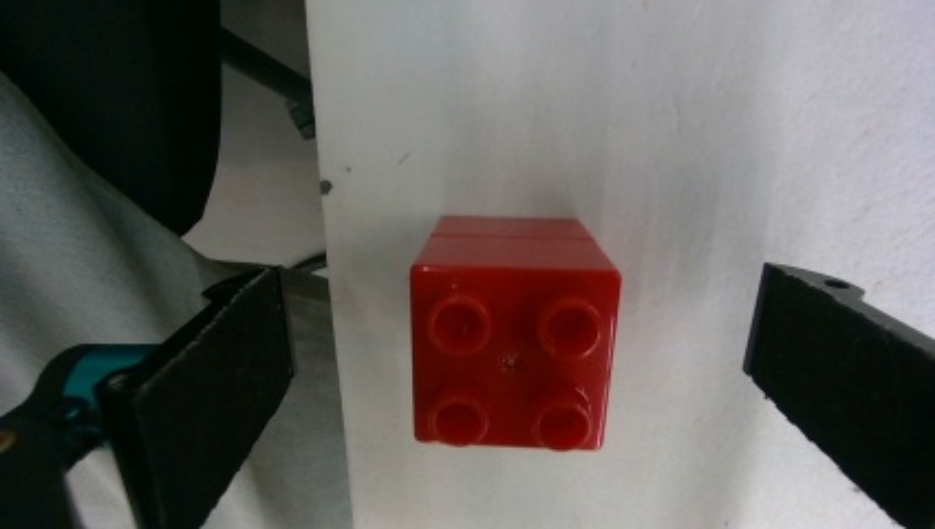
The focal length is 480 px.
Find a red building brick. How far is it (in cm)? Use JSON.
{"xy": [512, 333], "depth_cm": 7.2}
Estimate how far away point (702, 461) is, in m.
0.12
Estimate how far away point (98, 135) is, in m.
0.22
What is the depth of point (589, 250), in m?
0.08
